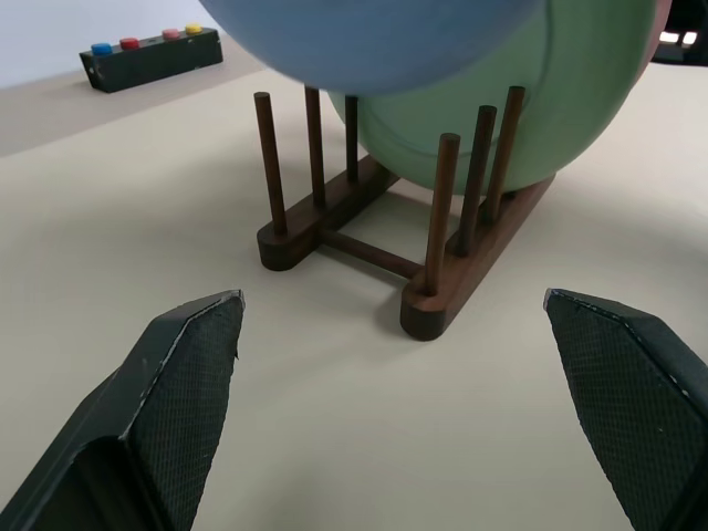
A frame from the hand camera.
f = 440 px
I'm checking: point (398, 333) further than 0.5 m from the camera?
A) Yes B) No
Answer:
B
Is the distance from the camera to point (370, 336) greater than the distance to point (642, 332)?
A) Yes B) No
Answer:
A
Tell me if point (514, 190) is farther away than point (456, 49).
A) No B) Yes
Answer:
B
